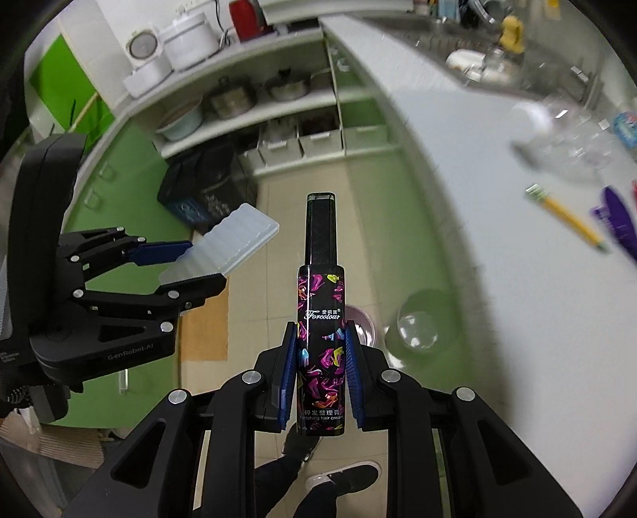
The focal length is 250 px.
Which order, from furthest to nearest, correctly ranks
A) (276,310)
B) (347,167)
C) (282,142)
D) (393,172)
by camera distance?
1. (347,167)
2. (282,142)
3. (276,310)
4. (393,172)

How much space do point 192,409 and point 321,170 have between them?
135.1 cm

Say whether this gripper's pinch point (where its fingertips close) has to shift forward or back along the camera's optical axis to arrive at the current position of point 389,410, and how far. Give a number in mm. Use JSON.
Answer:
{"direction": "back", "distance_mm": 64}

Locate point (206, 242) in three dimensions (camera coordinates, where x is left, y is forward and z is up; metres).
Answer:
(0.098, 0.193, 0.024)

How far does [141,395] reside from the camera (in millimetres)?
684

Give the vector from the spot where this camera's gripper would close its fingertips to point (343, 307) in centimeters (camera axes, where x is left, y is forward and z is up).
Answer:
(-0.9, -1.6, 1.9)

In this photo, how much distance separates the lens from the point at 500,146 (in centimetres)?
12.5

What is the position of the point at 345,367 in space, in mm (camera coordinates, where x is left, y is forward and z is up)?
(-11, 102, -42)

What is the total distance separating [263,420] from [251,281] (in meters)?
1.05

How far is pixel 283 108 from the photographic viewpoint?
91.8 centimetres

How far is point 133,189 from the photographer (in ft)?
2.56

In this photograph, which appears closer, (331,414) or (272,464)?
(331,414)

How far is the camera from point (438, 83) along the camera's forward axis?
0.559 feet

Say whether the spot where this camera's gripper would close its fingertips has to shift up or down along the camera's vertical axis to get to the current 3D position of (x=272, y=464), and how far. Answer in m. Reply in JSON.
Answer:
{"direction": "down", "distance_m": 0.576}

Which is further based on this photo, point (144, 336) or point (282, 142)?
point (282, 142)

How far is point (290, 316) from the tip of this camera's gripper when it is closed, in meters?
0.87

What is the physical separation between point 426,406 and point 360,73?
1.160ft

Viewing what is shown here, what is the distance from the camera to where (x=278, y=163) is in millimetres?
1214

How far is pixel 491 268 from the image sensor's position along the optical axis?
0.10m

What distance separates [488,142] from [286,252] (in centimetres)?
101.2

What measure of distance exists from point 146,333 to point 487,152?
0.23 metres

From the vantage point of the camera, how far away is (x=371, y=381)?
7.6 centimetres

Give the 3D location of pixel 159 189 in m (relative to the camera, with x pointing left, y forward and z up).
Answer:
(0.792, 0.957, 0.400)

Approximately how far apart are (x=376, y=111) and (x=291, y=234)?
36.19 inches

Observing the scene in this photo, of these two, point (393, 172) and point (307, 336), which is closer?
point (307, 336)

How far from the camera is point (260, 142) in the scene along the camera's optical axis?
1109 millimetres

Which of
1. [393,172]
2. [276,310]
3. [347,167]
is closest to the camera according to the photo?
[393,172]
